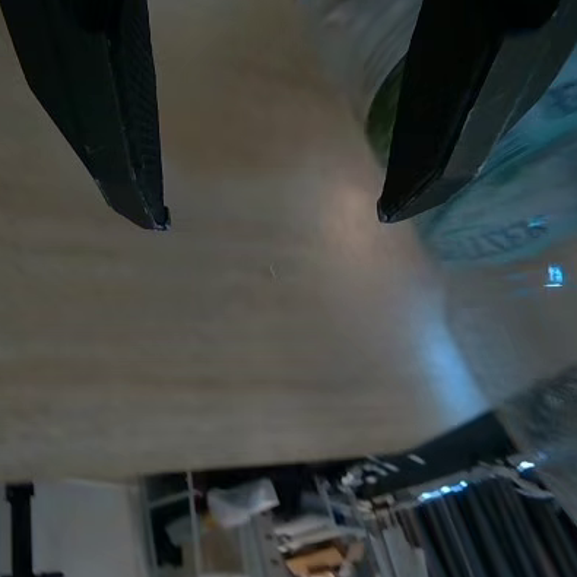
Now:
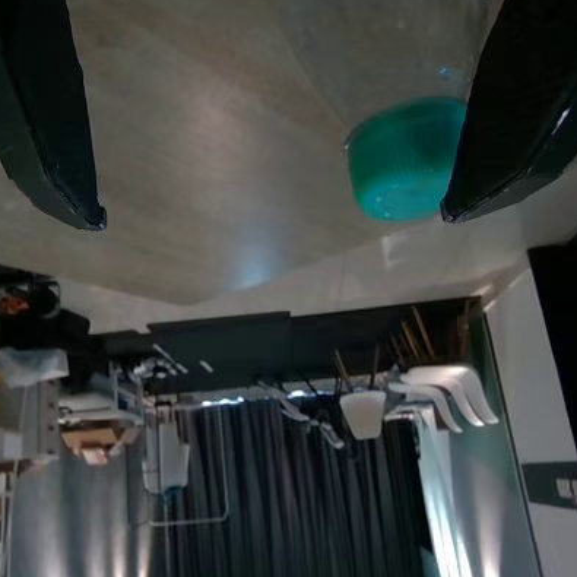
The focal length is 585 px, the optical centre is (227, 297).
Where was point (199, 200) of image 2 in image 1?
[403, 370]
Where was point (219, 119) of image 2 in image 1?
[416, 302]
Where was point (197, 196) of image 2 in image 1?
[401, 367]
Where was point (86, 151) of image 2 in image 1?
on the gripper
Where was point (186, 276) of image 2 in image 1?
[397, 427]
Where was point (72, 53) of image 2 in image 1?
on the gripper
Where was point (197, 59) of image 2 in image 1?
[383, 265]
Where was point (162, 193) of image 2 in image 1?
[362, 376]
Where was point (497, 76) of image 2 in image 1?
on the gripper
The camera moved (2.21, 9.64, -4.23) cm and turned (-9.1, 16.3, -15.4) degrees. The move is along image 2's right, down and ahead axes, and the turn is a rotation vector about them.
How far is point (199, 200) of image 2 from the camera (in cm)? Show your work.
Same point in image 1: (403, 370)
Lens distortion: small
Without the rotation = (403, 370) rotated by (9.1, -16.3, 15.4) degrees = (220, 296)
Parallax in y = 296 − 200 = 96 px
Pixels from centre = 296 − 297 = -1 px
Depth = (focal length × move down − pixels from centre × move ahead) / parallax = (585 × 9.64 − (-1) × (-4.23)) / 96 = (5639.4 − 4.23) / 96 = 5635.17 / 96 = 58.7 cm
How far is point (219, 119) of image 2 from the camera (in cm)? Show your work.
Same point in image 1: (416, 302)
Lens distortion: small
Without the rotation = (416, 302) rotated by (9.1, -16.3, 15.4) degrees = (250, 237)
Parallax in y = 237 − 119 = 118 px
Pixels from centre = 237 − 297 = -60 px
Depth = (focal length × move down − pixels from centre × move ahead) / parallax = (585 × 9.64 − (-60) × (-4.23)) / 118 = (5639.4 − 253.8) / 118 = 5385.6 / 118 = 45.6 cm
